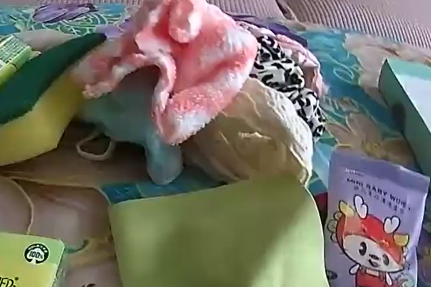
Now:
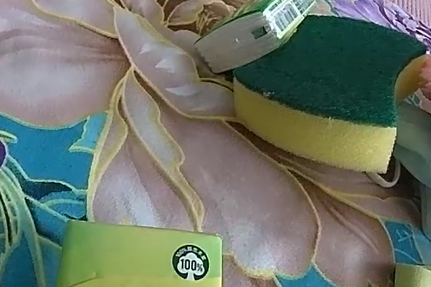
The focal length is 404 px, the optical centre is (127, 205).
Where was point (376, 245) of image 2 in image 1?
[90, 207]
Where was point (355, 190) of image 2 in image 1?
[77, 172]
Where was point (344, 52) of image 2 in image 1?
[28, 76]
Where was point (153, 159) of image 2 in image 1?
out of view
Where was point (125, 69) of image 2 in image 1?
out of view
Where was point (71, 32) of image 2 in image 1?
out of view
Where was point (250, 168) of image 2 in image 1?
out of view
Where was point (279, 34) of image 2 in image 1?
out of view
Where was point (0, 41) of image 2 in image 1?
out of view
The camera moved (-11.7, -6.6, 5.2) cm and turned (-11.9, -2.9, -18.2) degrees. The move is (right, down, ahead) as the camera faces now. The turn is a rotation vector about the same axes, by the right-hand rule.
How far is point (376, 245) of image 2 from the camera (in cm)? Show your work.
Match in image 1: (90, 207)
Lens distortion: too large to triangulate
Depth ≈ 16.2 cm
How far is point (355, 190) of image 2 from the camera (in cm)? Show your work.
Match in image 1: (77, 172)
Lens distortion: too large to triangulate
Depth ≈ 17.4 cm
